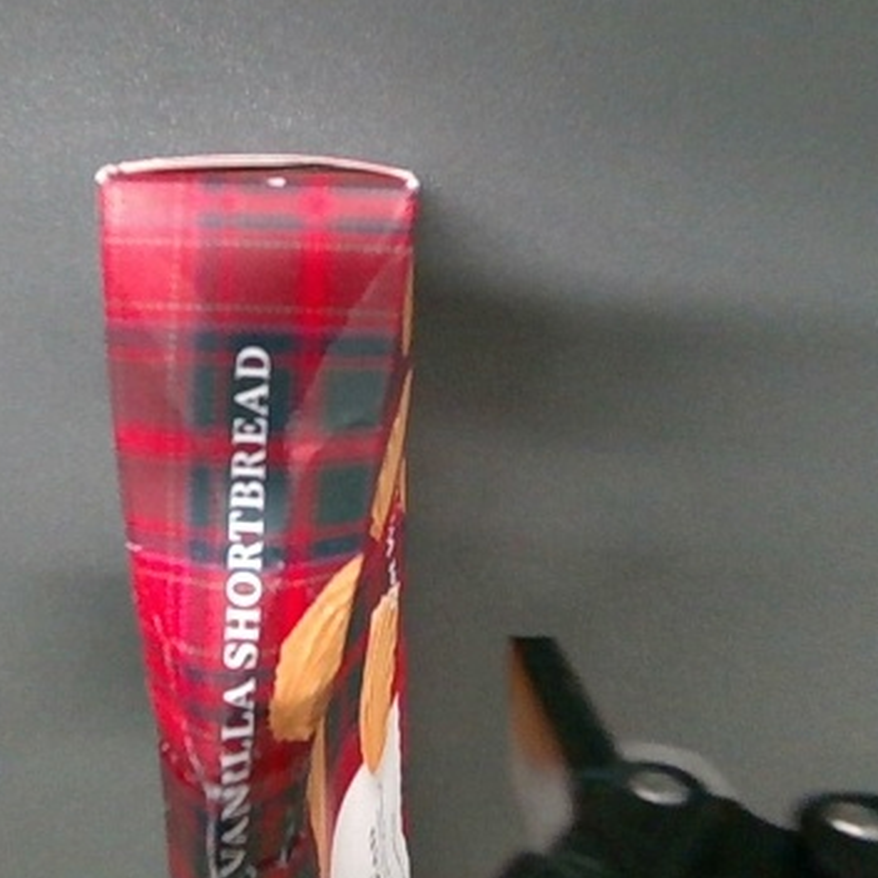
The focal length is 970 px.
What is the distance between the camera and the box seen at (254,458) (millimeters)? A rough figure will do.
Its depth is about 116 mm.
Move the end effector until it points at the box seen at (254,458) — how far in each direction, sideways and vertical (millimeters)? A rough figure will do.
Move the gripper 5 mm to the right and 46 mm up.
